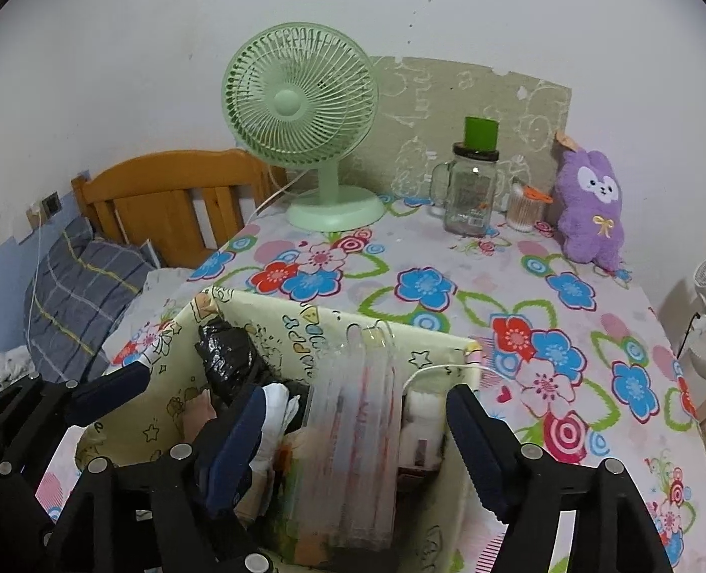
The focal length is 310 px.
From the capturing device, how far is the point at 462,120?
19.07 inches

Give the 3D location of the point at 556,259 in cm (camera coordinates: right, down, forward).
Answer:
(32.5, -4.9, 41.7)

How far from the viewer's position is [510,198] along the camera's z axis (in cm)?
49.0

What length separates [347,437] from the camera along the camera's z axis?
0.415 feet

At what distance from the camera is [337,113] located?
0.343m

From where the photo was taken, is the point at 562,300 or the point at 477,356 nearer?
the point at 477,356

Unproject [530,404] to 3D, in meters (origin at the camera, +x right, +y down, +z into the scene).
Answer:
(0.159, 0.103, 0.230)

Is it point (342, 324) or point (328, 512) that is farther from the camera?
point (342, 324)

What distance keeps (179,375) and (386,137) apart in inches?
21.12

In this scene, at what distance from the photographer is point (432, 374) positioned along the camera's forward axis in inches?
7.07

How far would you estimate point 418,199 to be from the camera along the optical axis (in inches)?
23.23

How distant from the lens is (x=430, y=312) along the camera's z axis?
0.331 m

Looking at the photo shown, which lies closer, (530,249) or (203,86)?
(530,249)

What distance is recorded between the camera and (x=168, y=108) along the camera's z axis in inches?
23.16

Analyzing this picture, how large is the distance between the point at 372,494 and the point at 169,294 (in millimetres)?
551

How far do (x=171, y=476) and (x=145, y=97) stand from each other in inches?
36.31

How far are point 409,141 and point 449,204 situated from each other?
178 mm
